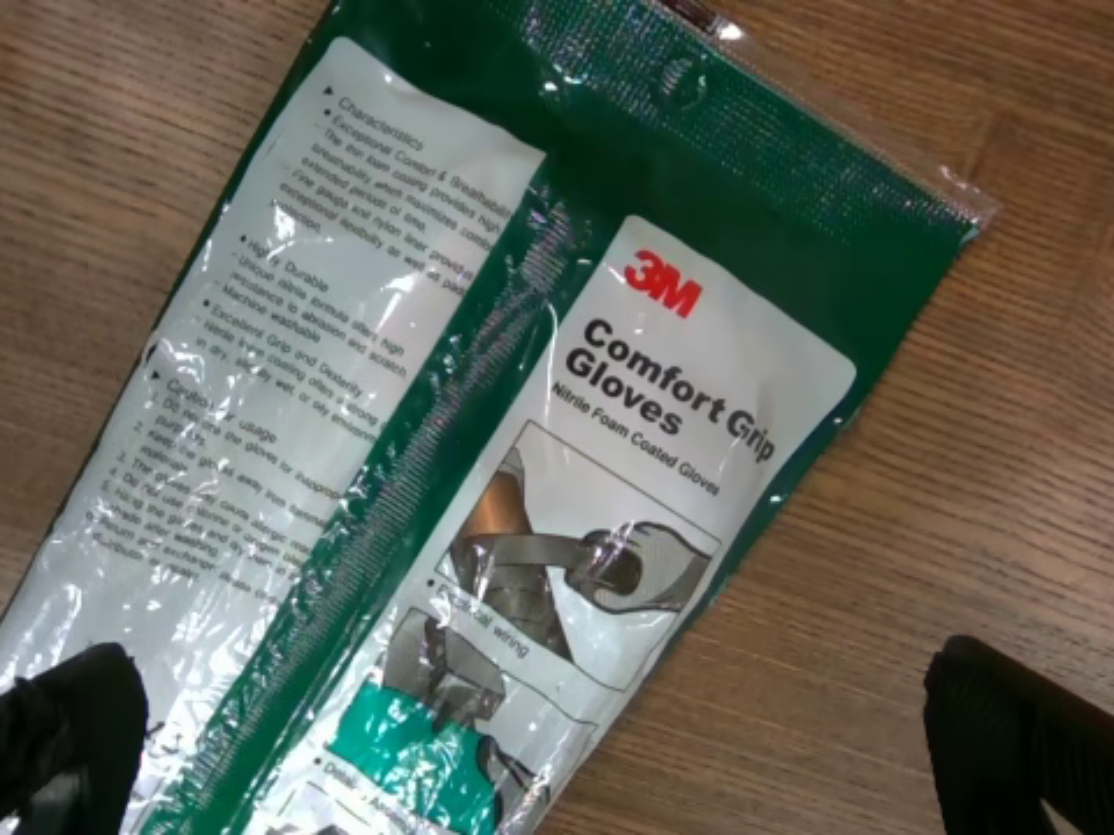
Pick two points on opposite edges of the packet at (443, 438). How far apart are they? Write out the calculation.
Actual span ≈ 12.9 cm
Edge pixels: (189, 264), (696, 612)
Span in pixels = √((696 − 189)² + (612 − 264)²) = 615 px
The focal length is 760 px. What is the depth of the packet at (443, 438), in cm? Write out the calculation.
Distance = focal length × actual span ÷ span in pixels = 760 × 12.9 ÷ 615 = 15.9 cm
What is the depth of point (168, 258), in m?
0.168
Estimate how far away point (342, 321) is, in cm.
15.5
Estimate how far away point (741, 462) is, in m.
0.158
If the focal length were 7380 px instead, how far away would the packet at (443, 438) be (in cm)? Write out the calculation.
Distance = focal length × actual span ÷ span in pixels = 7380 × 12.9 ÷ 615 = 154.8 cm
